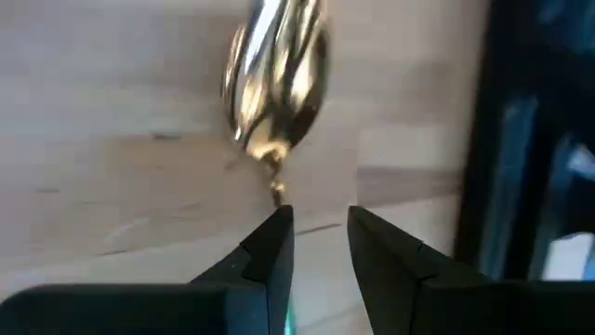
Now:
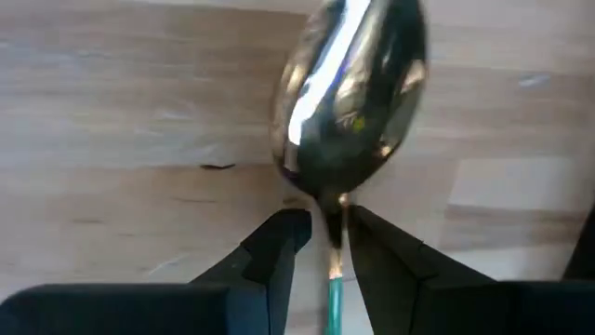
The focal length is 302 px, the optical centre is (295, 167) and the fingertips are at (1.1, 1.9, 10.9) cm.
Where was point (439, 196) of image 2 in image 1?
[350, 159]
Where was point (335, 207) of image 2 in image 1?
[273, 169]
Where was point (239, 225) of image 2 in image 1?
[188, 187]
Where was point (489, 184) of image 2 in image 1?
[387, 148]
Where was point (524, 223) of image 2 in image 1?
[420, 179]
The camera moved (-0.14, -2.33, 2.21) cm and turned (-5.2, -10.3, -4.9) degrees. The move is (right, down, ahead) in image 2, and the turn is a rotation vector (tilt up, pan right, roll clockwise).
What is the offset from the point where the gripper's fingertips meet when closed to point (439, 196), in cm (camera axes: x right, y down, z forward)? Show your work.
Same point in image 1: (350, 159)
Lens distortion: small
Without the rotation = (350, 159) rotated by (5.2, 10.3, 4.9) degrees = (411, 138)
Disparity in y = 138 - 196 = -58 px
Pixels from centre = 138 - 167 = -29 px
Depth = (focal length * move down - pixels from centre * move ahead) / disparity = (302 * (-2.33) - (-29) * 2.21) / (-58) = (-703.66 - (-64.09)) / (-58) = -639.57 / (-58) = 11.0 cm
Right of the camera = (x - centre x) * depth / focal length = (439 - 295) * 11.0 / 302 = 5.2 cm
Down from the camera = (y - centre y) * depth / focal length = (196 - 167) * 11.0 / 302 = 1.1 cm
From the fingertips = (right, down, depth) - fingertips = (5.2, 1.1, 11.0) - (1.1, 1.9, 10.9) = (4.1, -0.8, 0.1) cm
Would the fingertips close on that exact spot? maybe
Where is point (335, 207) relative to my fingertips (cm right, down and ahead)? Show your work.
Same point in image 1: (273, 169)
Lens distortion: small
Without the rotation = (273, 169) rotated by (5.2, 10.3, 4.9) degrees = (329, 142)
Disparity in y = 142 - 207 = -65 px
Pixels from centre = 142 - 167 = -25 px
Depth = (focal length * move down - pixels from centre * move ahead) / disparity = (302 * (-2.33) - (-25) * 2.21) / (-65) = (-703.66 - (-55.25)) / (-65) = -648.41 / (-65) = 10.0 cm
Right of the camera = (x - centre x) * depth / focal length = (335 - 295) * 10.0 / 302 = 1.3 cm
Down from the camera = (y - centre y) * depth / focal length = (207 - 167) * 10.0 / 302 = 1.3 cm
From the fingertips = (right, down, depth) - fingertips = (1.3, 1.3, 10.0) - (1.1, 1.9, 10.9) = (0.2, -0.6, -0.9) cm
Would the fingertips close on that exact spot? yes
